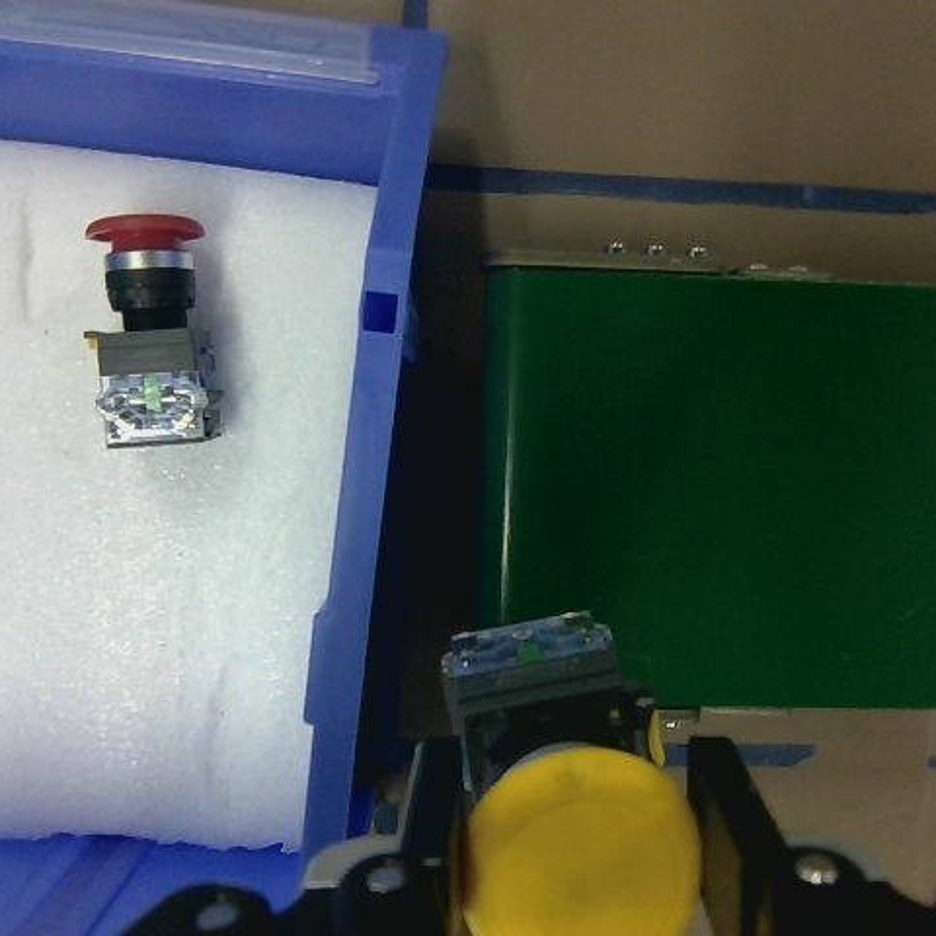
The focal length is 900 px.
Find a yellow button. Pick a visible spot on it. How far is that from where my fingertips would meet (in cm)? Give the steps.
Where the fingertips would meet: pixel (572, 795), depth ≈ 16.0 cm
Yellow button: pixel (582, 839), depth ≈ 13.3 cm
Forward = object depth − fingertip depth = 13.3 − 16.0 = -2.7 cm
Right of the fingertips ≈ -0.1 cm
Down from the fingertips ≈ -0.3 cm
Distance = √(forward² + right² + down²) = √((-2.7)² + (-0.1)² + (-0.3)²) = 2.7 cm
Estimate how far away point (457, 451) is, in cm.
37.6
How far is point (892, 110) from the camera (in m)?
0.38
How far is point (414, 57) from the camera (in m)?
0.30
